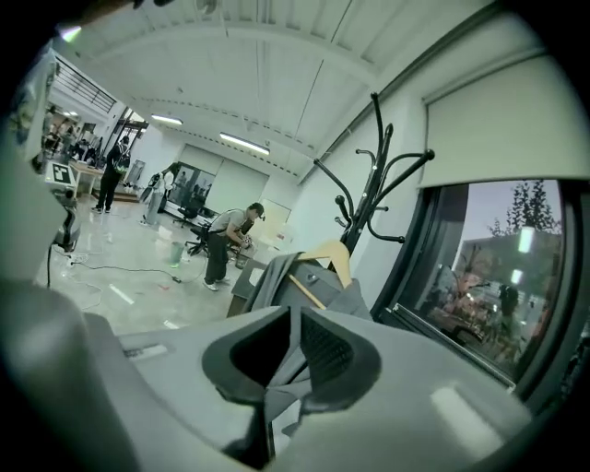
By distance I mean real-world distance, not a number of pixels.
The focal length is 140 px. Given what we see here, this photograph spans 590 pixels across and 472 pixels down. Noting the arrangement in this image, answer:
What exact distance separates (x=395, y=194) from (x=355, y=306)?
58.4cm

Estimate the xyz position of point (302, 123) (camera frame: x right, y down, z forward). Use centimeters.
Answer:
(10.3, -187.1, 194.0)

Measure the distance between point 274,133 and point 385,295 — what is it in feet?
10.358

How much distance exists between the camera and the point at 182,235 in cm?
298.7

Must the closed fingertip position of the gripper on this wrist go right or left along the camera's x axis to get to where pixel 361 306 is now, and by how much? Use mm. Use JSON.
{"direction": "right", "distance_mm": 128}

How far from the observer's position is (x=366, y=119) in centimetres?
121.9

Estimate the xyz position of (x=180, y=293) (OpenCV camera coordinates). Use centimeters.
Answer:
(-146.3, 72.8, 137.6)

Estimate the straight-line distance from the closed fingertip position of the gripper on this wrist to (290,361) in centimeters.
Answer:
29.8

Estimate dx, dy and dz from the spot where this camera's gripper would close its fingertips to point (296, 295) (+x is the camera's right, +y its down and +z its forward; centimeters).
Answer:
(0.6, 10.6, 24.8)

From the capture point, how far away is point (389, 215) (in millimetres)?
562

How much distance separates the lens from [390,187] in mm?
274

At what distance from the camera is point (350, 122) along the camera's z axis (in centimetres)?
133.2

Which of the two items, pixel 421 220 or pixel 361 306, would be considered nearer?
pixel 361 306

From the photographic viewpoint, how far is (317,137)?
2196mm

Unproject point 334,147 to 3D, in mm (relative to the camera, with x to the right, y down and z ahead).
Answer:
(662, -1551, 2177)

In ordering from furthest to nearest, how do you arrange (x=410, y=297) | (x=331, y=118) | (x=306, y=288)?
(x=331, y=118), (x=410, y=297), (x=306, y=288)

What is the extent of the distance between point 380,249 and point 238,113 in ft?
11.015

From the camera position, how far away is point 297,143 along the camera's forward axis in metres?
2.559

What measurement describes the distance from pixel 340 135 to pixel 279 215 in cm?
281.9

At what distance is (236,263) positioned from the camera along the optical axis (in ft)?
9.853

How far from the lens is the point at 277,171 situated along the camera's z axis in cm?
420.3

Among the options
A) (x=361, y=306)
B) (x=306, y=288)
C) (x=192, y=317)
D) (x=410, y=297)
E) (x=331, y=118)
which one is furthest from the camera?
(x=331, y=118)

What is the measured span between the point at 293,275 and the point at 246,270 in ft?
3.194

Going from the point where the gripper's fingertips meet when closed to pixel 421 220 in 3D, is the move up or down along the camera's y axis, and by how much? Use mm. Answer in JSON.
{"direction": "up", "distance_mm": 130}

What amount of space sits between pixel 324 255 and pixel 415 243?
57.6 cm

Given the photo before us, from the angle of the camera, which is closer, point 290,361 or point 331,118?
point 290,361

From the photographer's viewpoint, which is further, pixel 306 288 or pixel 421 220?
pixel 421 220
